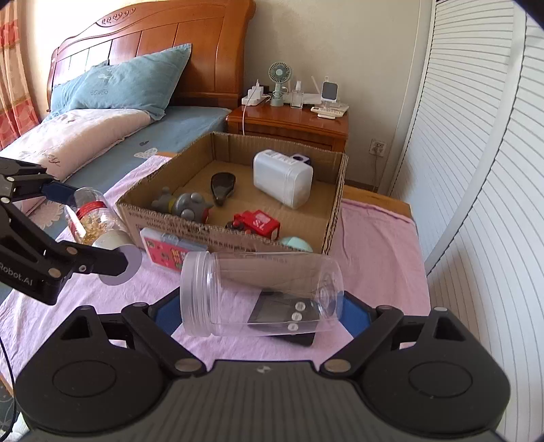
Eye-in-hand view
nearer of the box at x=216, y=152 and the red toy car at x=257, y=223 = red toy car
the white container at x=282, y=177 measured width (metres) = 0.064
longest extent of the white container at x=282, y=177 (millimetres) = 95
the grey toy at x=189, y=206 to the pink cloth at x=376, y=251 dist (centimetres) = 25.9
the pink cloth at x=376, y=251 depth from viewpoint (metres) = 0.330
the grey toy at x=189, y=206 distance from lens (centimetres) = 30.9
